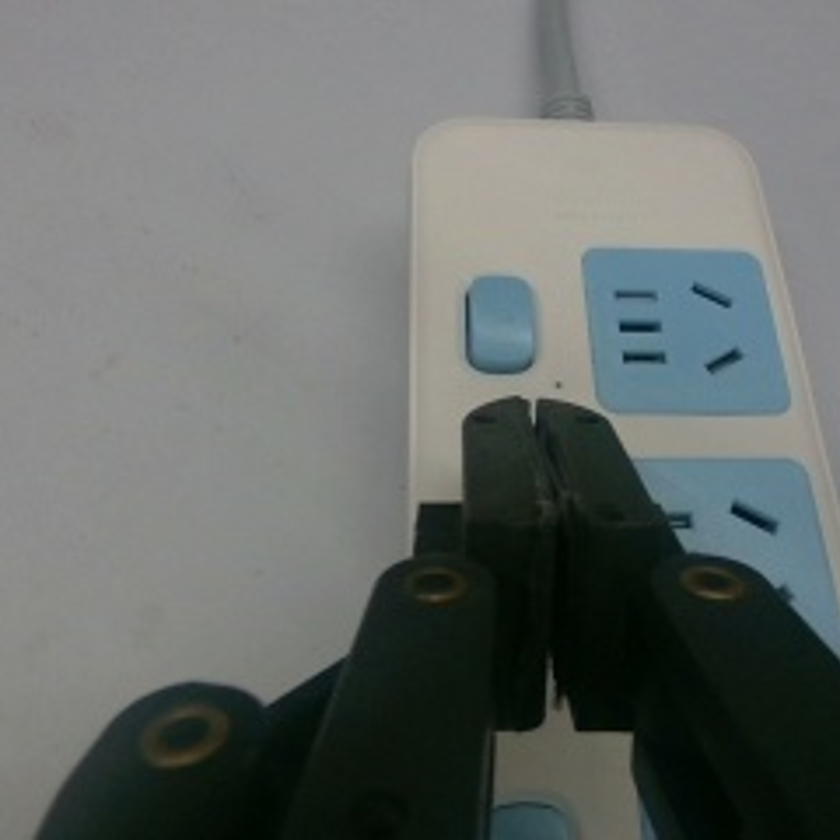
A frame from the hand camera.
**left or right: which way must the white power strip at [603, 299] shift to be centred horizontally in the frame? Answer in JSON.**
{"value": "left"}

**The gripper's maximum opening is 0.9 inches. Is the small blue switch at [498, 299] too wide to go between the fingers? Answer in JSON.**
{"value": false}

